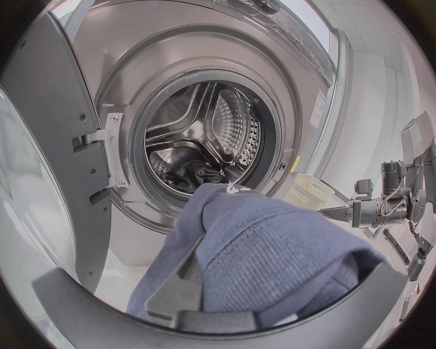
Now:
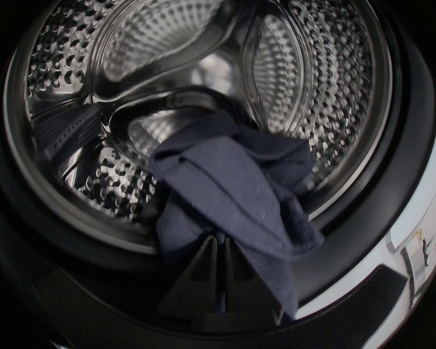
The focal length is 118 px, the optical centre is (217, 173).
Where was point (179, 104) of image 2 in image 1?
[175, 146]
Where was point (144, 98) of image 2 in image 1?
[159, 143]
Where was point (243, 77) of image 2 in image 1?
[204, 132]
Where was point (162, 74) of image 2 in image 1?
[168, 133]
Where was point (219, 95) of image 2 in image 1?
[193, 142]
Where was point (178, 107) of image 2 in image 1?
[175, 147]
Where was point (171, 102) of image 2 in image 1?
[172, 145]
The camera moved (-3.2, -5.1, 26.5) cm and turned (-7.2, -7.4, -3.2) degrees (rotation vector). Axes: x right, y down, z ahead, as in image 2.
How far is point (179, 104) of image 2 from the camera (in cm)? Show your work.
Same point in image 1: (175, 146)
Lens distortion: too large to triangulate
Estimated depth ≈ 18.5 cm
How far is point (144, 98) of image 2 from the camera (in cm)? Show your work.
Same point in image 1: (159, 143)
Lens distortion: too large to triangulate
Estimated depth ≈ 16.7 cm
